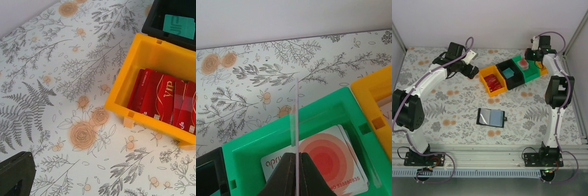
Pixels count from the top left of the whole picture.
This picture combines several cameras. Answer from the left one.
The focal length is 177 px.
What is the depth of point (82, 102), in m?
0.30
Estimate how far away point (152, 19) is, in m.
0.26
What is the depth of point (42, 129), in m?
0.29
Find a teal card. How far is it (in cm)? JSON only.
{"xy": [179, 26], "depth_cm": 32.2}
